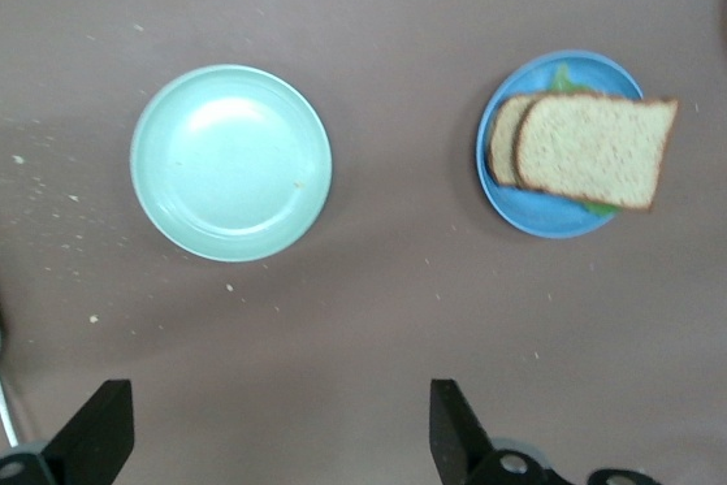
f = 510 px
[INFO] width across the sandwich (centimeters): 10.7
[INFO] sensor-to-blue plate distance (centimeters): 56.1
